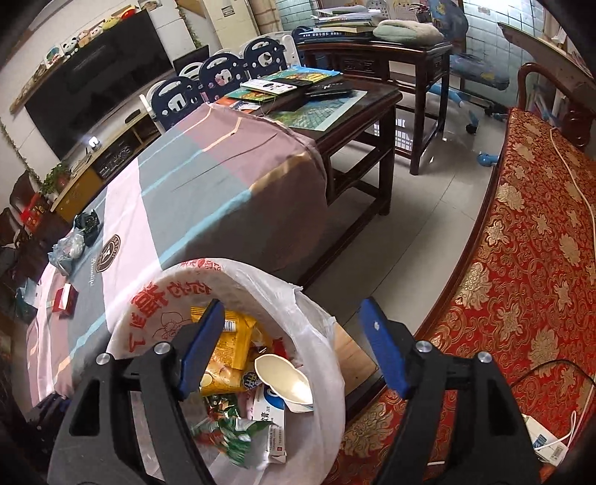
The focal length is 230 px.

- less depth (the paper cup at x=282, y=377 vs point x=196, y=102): paper cup at x=282, y=377
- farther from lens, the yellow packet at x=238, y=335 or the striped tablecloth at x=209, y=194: striped tablecloth
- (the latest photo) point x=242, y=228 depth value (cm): 30.5
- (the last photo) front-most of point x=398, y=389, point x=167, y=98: point x=398, y=389
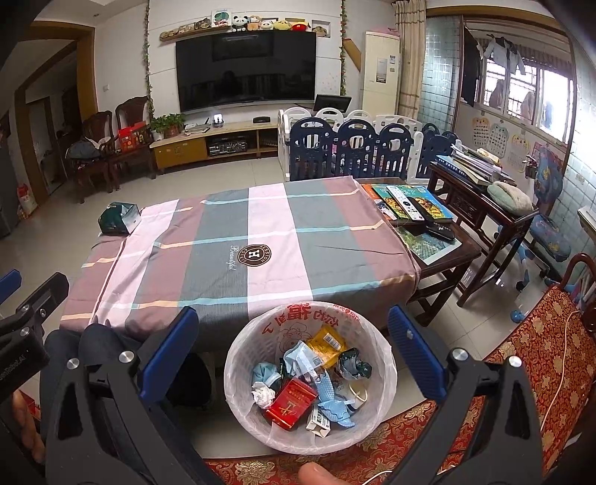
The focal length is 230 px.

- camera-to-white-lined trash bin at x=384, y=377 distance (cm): 31.0
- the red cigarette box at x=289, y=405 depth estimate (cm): 34.2
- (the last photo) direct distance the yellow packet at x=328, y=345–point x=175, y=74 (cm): 302.9
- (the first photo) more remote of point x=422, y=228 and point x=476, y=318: point x=422, y=228
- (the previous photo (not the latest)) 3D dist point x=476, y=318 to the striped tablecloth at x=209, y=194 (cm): 40.3
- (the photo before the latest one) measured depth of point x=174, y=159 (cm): 43.2
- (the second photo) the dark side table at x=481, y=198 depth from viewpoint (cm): 71.1
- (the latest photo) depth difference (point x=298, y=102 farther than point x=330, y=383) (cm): 213.1
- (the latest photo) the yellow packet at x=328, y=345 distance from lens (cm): 43.4
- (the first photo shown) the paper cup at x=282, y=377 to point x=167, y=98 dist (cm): 165.2
